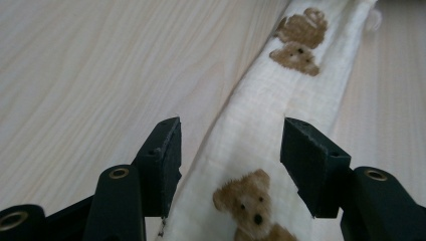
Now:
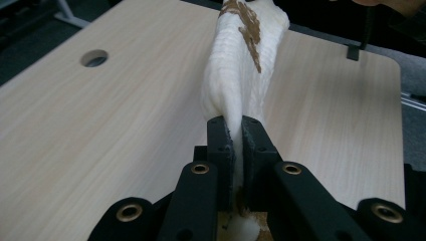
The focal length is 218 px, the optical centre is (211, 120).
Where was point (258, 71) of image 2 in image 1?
moved
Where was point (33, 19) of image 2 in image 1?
out of view
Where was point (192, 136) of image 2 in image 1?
[118, 154]
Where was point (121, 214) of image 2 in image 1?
on the gripper
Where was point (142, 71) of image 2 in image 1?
[28, 29]
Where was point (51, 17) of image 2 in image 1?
out of view
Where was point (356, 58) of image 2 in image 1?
out of view
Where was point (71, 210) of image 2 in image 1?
out of view
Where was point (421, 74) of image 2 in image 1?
out of view
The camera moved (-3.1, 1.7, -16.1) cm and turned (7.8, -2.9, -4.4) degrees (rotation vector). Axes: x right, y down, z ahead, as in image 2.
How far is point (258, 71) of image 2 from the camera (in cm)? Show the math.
Same point in image 1: it moved, so can't triangulate
Estimated depth ~ 14.6 cm
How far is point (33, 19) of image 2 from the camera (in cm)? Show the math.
Same point in image 1: out of view, so can't triangulate
Estimated depth ~ 157.5 cm
